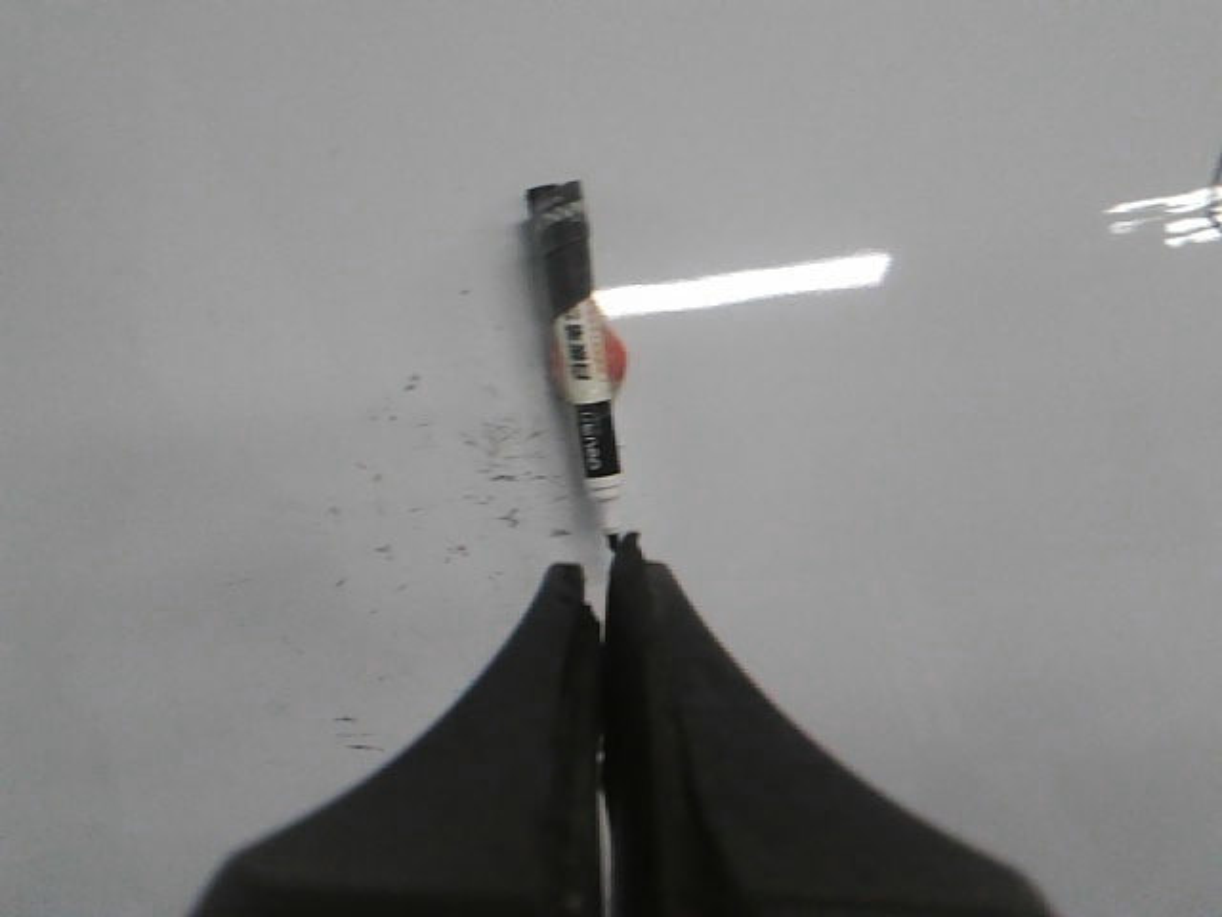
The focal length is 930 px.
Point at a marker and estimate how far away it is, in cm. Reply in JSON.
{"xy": [587, 352], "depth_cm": 34.1}
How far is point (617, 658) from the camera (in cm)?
11.1
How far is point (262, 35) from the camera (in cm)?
34.6
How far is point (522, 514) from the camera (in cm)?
36.7
